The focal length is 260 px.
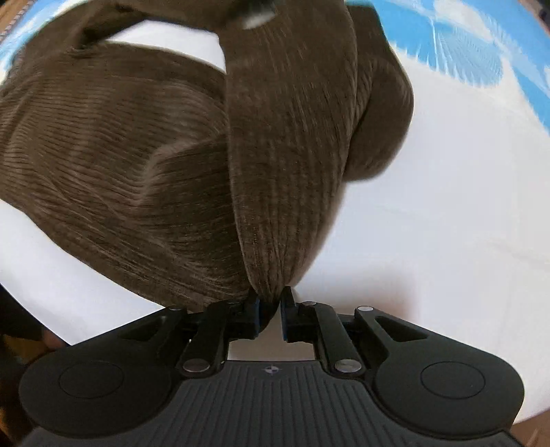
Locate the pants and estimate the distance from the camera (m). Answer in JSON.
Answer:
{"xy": [120, 165], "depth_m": 0.151}

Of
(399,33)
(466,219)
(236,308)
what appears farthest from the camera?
(399,33)

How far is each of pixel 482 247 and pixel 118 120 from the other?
1.046ft

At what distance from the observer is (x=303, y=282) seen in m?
0.174

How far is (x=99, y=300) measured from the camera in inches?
6.83

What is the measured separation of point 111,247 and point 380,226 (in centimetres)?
20.5

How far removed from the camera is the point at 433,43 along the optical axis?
0.673 feet

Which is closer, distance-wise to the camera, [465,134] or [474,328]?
[474,328]

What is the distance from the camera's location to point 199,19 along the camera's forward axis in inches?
7.94

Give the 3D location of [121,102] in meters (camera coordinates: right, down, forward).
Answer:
(-0.121, -0.102, 0.159)

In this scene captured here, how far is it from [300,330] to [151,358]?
0.053m

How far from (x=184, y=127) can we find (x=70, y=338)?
0.216m

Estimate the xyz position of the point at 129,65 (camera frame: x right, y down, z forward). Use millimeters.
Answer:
(-130, -150, 168)

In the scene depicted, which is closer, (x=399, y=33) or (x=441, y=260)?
(x=441, y=260)

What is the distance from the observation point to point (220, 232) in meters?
0.169

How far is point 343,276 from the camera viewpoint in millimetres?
174

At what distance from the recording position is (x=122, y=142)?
0.504 feet

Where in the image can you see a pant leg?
[285,171]

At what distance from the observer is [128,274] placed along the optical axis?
170 mm
